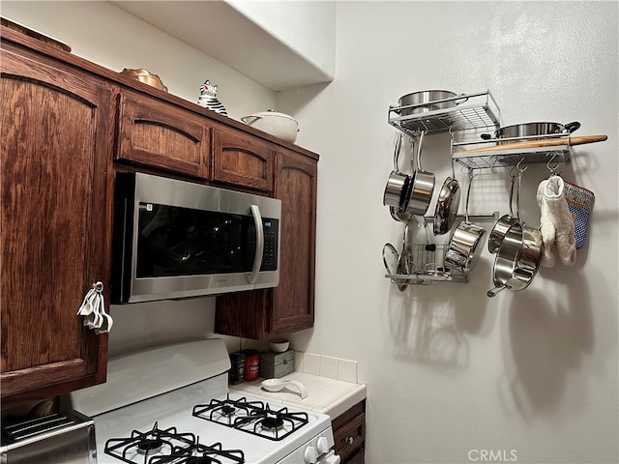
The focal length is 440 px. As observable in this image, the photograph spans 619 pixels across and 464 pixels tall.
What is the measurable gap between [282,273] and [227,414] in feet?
2.10

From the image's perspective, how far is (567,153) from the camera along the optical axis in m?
1.60

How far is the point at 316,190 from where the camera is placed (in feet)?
7.43

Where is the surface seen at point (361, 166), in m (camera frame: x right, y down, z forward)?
(0.26, -0.32, 2.16)

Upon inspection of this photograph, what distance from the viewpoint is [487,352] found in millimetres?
1826

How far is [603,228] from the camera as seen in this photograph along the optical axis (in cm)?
164

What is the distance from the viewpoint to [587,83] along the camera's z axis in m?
1.68

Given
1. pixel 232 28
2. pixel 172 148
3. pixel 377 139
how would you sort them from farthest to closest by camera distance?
1. pixel 377 139
2. pixel 232 28
3. pixel 172 148

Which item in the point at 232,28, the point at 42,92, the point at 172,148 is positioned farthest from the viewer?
the point at 232,28

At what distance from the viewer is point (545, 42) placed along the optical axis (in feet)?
5.80

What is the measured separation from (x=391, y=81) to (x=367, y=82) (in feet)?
0.41

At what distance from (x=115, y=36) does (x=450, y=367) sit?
6.26ft

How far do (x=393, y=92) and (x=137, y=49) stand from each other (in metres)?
1.15

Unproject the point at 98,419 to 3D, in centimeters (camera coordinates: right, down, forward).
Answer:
(-70, 62, 144)

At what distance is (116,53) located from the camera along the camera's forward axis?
64.7 inches

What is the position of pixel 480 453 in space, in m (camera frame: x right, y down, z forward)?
(0.72, 0.93, 1.83)

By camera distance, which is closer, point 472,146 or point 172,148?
point 172,148

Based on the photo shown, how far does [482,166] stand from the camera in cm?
182

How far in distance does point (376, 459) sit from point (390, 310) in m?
0.71

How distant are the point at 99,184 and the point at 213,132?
51 centimetres

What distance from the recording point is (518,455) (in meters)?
1.75

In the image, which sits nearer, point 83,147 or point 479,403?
point 83,147

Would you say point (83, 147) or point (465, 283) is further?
point (465, 283)
